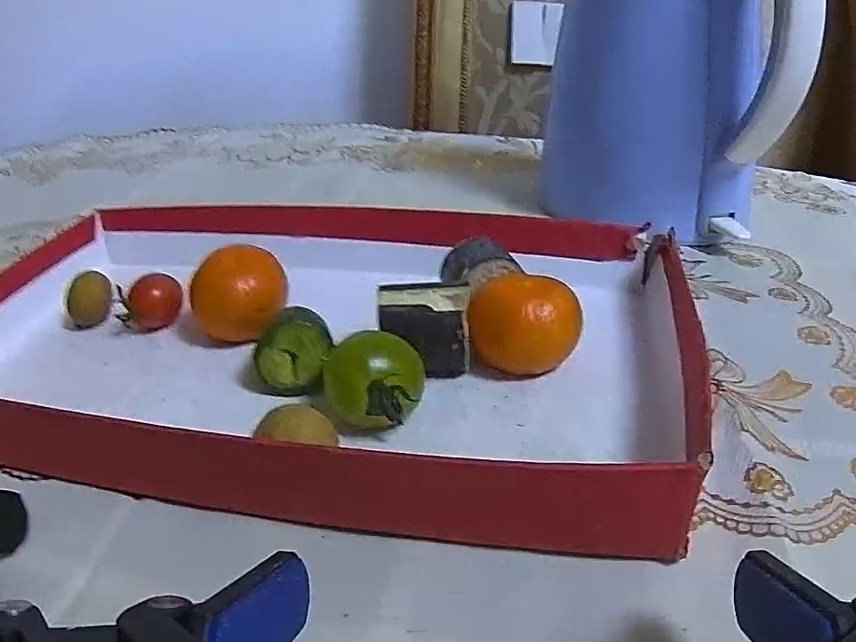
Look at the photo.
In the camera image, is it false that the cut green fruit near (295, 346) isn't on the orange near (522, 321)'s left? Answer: Yes.
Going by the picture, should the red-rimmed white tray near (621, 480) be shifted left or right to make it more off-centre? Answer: Right.
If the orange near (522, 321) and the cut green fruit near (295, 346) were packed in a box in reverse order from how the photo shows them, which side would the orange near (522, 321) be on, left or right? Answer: Left.
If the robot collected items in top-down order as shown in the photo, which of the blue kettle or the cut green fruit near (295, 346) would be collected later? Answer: The cut green fruit.
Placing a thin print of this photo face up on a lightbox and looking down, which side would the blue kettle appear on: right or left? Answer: Right.
